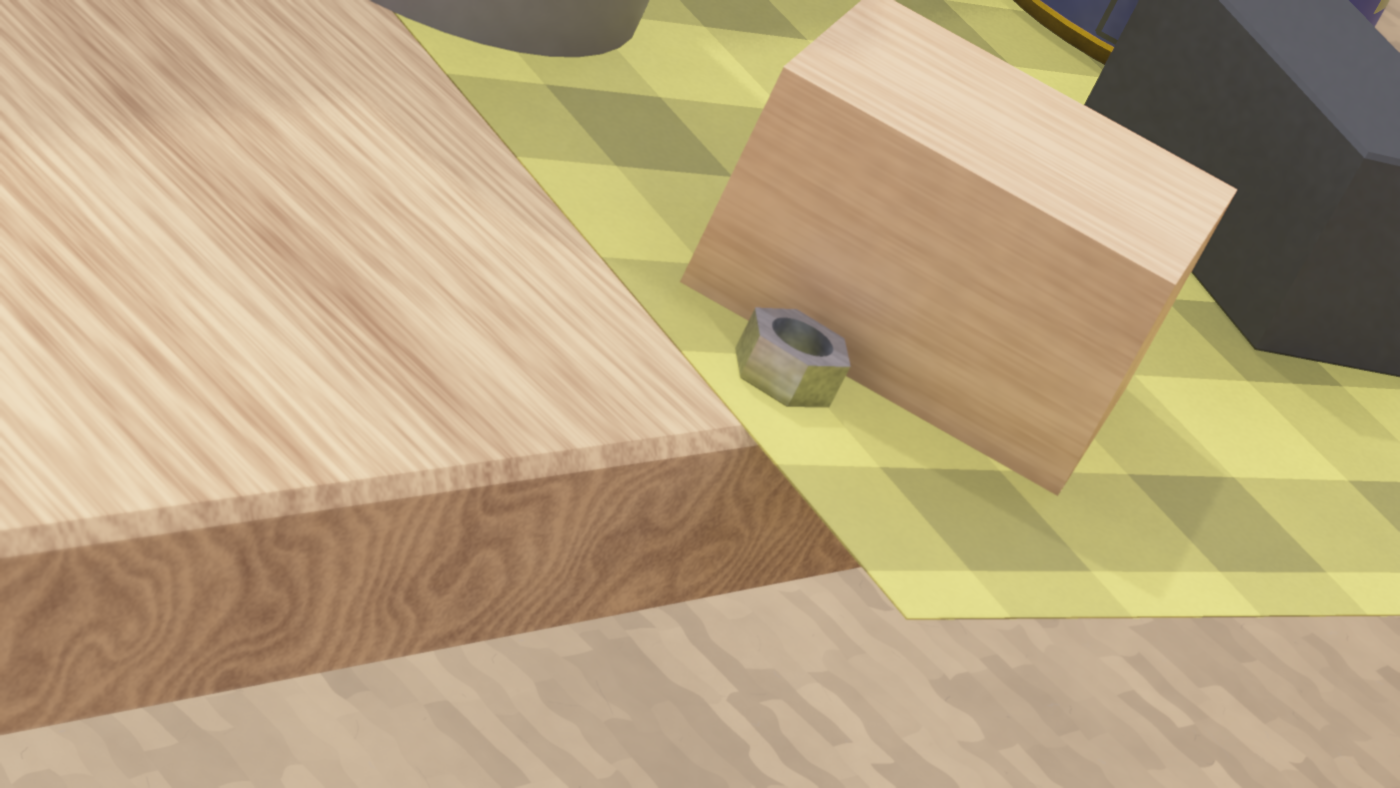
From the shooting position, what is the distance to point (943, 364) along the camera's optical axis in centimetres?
47.4

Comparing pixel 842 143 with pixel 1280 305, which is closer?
pixel 842 143

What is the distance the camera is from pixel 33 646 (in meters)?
0.380

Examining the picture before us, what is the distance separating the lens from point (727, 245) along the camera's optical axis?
0.478m

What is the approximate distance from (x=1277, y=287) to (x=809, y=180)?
102 mm

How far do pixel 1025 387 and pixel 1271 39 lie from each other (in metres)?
0.109

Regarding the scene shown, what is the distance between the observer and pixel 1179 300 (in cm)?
54.9

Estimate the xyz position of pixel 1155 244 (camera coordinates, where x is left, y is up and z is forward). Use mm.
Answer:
(-59, 19, 469)

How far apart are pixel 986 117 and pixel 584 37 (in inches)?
2.94

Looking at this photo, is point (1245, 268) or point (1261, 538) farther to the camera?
point (1245, 268)

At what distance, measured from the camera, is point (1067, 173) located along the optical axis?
477 mm

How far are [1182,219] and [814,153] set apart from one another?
2.01 inches

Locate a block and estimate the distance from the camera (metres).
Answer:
[959,234], 0.467 metres

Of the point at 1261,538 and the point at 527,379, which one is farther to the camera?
the point at 1261,538

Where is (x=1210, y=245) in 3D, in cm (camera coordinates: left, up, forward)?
(-7.9, 2.3, 55.6)

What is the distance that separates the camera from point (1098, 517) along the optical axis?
1.558 feet

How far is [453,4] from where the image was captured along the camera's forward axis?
0.517m

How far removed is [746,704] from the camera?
222.6 centimetres
